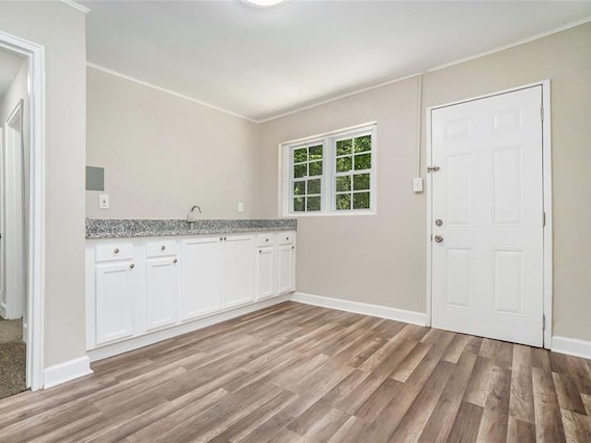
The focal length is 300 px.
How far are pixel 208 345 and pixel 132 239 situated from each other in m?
1.04

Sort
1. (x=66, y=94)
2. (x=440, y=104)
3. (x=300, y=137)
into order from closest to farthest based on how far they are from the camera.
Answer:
(x=66, y=94) < (x=440, y=104) < (x=300, y=137)

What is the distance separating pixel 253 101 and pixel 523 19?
257 centimetres

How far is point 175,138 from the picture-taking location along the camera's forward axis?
132 inches

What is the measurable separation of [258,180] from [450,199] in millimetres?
2507

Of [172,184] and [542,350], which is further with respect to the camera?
[172,184]

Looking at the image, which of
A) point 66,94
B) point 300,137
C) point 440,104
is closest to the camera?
point 66,94

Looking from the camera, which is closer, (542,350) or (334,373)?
(334,373)

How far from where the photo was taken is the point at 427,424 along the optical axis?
1.50 metres

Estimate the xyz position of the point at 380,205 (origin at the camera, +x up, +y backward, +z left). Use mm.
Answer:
(173, -3255, -898)

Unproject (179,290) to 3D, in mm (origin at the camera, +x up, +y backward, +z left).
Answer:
(-598, -2590, 1007)

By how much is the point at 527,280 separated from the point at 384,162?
161 centimetres

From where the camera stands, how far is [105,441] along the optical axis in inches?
52.1

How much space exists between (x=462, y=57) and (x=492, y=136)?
762 millimetres

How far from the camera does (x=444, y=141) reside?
2880mm

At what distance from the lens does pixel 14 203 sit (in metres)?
2.98

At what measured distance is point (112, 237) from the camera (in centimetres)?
214

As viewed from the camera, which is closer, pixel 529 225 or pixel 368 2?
pixel 368 2

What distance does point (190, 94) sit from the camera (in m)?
3.39

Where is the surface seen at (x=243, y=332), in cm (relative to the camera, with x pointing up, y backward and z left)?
(-101, -276, 48)

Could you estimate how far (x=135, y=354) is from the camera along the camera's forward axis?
2274mm

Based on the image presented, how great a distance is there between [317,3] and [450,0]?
0.86 metres

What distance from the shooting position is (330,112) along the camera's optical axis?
3.66 meters
